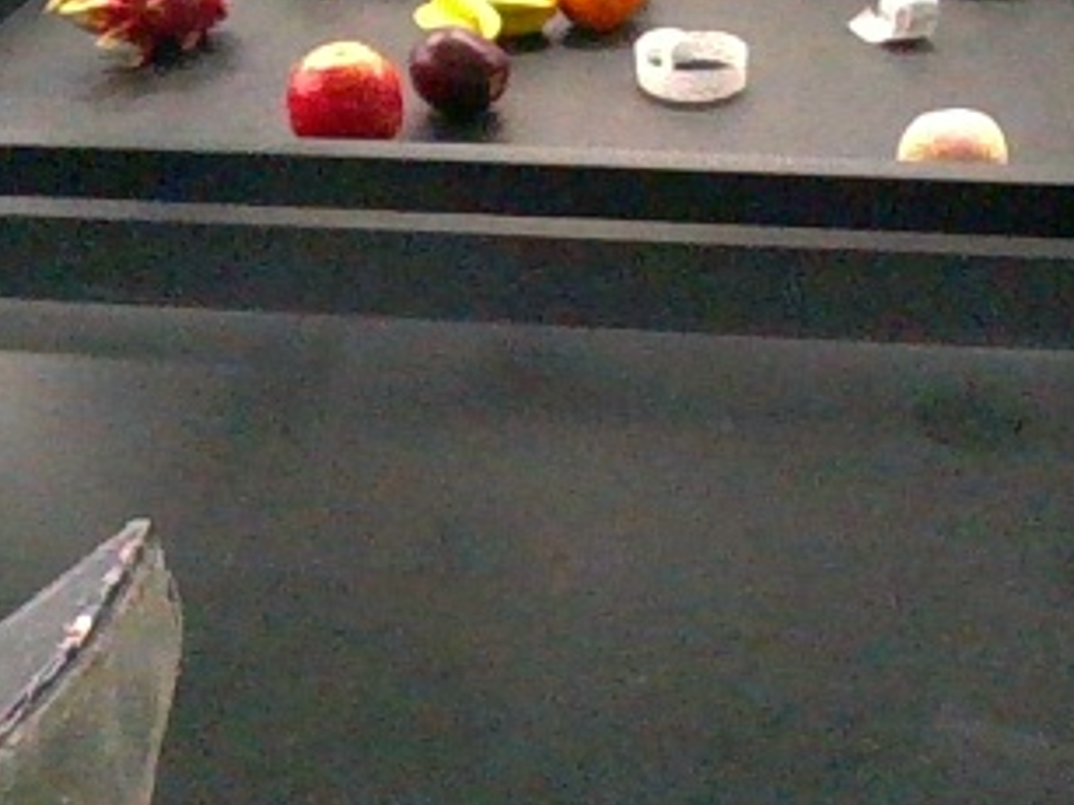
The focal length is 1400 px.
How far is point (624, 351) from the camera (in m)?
0.89
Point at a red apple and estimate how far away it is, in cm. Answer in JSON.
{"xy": [344, 89], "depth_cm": 107.1}
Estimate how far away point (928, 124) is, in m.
1.04
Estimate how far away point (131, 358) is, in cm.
88.4
